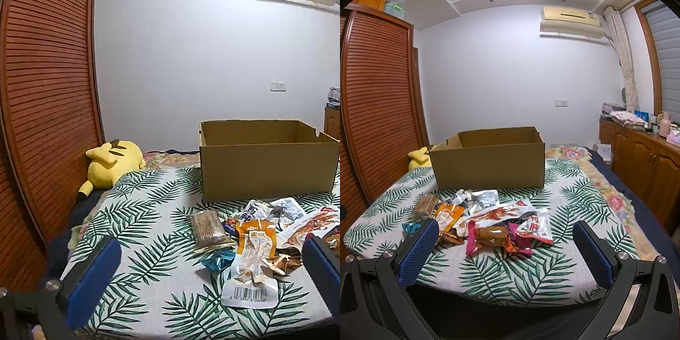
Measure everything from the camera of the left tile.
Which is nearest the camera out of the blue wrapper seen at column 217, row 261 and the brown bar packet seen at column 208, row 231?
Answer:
the blue wrapper
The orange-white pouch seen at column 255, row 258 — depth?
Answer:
25.9 cm
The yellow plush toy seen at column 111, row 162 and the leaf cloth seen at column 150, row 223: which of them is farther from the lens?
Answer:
the yellow plush toy
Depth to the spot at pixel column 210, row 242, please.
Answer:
31.6 cm
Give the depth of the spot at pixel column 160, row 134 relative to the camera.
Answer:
225.1 cm
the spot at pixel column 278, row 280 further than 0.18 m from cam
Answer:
yes
